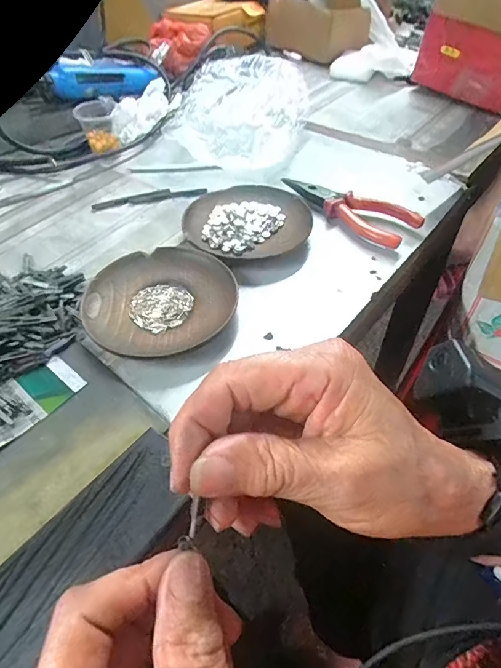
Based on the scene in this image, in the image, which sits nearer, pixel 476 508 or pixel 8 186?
pixel 476 508

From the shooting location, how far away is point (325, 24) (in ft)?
2.269

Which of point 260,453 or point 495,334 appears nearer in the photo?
point 260,453

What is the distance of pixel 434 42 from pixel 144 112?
402 mm

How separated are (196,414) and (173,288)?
212 mm

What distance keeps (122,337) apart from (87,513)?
124 mm

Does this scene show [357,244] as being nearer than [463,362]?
No

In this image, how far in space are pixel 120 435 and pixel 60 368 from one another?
0.072m

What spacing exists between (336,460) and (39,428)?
20.1 centimetres

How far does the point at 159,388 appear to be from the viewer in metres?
0.291

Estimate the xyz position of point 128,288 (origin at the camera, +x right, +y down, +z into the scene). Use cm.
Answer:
(-9.7, -3.6, 34.7)

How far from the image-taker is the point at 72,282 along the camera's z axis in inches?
13.98

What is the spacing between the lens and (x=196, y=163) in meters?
0.486

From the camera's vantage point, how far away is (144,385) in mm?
293

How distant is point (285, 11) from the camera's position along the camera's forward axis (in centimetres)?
70.9

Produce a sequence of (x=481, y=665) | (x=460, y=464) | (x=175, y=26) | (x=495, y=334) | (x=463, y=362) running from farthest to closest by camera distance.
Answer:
(x=175, y=26), (x=495, y=334), (x=481, y=665), (x=463, y=362), (x=460, y=464)

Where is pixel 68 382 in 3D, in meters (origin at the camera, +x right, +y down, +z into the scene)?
(-0.122, 0.032, 0.293)

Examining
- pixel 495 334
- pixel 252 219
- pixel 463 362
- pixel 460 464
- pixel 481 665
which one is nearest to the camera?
pixel 460 464

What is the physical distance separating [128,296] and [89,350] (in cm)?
5.5

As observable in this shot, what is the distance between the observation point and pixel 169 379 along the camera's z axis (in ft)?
0.974

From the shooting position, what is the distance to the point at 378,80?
67.8cm

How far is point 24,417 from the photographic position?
27.4cm

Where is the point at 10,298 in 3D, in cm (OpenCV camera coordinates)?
(-17.8, -2.6, 32.4)
